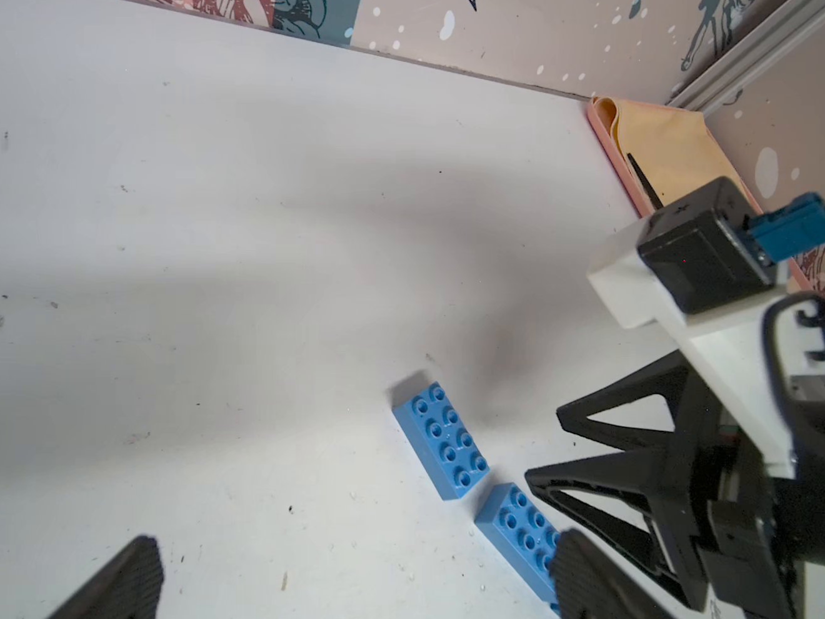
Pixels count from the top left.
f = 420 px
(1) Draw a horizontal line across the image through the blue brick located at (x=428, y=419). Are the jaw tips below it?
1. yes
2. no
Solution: 1. yes
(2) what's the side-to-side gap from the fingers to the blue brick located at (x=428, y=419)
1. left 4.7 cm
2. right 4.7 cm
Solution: 2. right 4.7 cm
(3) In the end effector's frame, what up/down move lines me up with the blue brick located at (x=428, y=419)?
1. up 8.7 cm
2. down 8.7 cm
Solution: 2. down 8.7 cm
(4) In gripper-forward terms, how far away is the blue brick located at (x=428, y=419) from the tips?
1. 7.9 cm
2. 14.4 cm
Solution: 2. 14.4 cm
